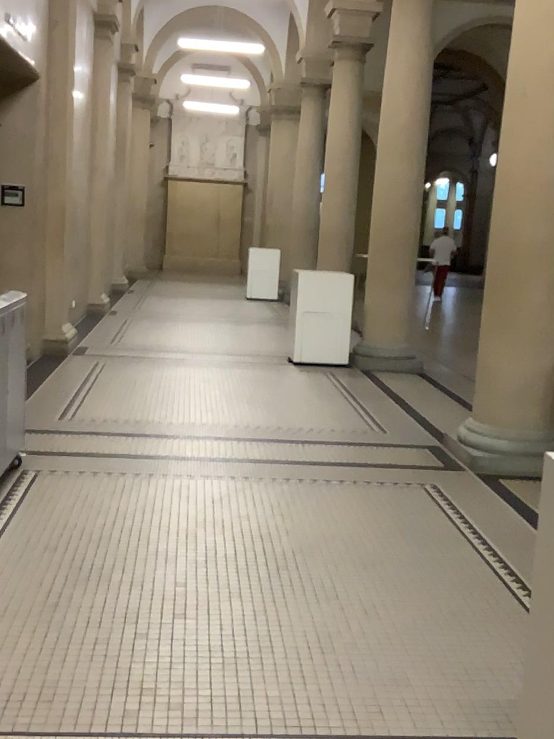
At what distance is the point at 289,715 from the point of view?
9.64 feet

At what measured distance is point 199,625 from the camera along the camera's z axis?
354 centimetres

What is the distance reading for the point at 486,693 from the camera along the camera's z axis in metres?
3.16

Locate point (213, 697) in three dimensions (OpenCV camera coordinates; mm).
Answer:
(-199, 1026, 3018)

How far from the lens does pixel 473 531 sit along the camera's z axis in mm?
4798

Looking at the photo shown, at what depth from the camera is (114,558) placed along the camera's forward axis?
415 centimetres

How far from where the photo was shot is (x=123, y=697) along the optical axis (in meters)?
2.98

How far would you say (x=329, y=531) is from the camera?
4.67 metres

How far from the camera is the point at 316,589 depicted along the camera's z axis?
3.94 meters

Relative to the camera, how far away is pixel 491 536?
472 cm
